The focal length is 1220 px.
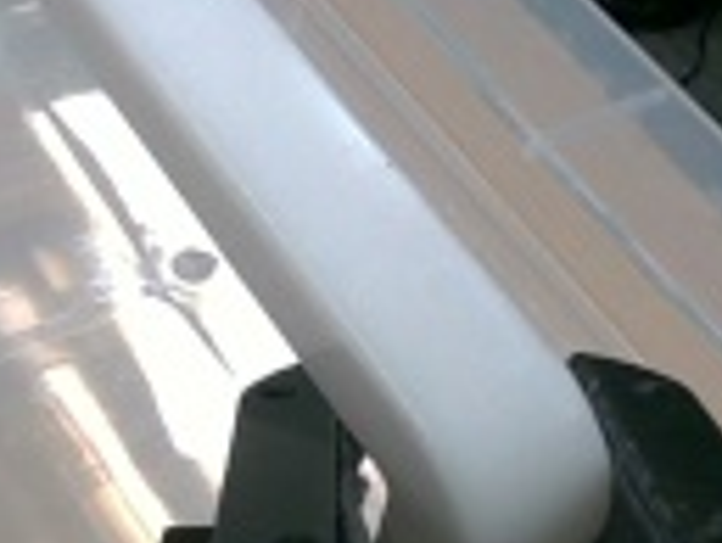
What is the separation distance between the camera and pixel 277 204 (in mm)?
98

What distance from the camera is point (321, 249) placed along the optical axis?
96 mm

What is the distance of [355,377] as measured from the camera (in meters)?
0.09

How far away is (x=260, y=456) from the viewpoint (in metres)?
0.09

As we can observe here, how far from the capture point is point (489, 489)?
0.09 meters

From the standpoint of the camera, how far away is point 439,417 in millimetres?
89
